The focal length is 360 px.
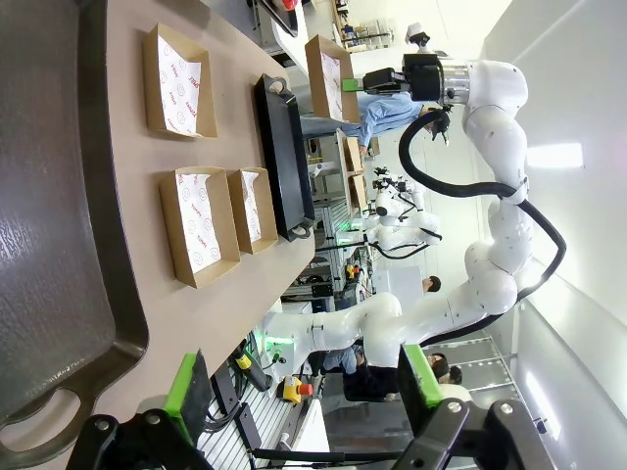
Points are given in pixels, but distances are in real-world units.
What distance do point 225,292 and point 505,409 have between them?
47.8 cm

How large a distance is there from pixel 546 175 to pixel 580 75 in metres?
1.097

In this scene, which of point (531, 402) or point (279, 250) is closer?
point (279, 250)

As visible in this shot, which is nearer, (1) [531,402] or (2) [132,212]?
(2) [132,212]

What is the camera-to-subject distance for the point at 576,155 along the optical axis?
87.07 inches

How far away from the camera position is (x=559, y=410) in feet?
8.058

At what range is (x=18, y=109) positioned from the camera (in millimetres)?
196

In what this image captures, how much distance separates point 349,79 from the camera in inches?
23.78

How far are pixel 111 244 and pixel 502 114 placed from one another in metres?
0.629

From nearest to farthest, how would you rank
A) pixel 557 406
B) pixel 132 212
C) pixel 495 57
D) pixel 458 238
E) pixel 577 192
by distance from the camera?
pixel 132 212 < pixel 577 192 < pixel 557 406 < pixel 495 57 < pixel 458 238

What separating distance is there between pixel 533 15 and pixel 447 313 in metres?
3.118

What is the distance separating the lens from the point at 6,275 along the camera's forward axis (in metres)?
0.186

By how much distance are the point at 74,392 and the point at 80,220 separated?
0.147 m

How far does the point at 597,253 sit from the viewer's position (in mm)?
2059

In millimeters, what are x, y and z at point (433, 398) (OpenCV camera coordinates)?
(38, 50, 100)

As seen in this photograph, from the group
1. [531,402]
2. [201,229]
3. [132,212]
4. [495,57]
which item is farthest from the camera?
[495,57]

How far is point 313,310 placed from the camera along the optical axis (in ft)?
8.946

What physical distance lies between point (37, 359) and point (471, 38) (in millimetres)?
4785

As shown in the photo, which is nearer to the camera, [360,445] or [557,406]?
[557,406]

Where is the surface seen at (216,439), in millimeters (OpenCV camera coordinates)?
(-210, 431, 665)

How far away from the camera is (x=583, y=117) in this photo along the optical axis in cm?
201.8

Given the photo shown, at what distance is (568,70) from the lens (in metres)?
2.045

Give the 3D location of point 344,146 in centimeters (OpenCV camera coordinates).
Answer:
(22.4, -66.7, 246.8)
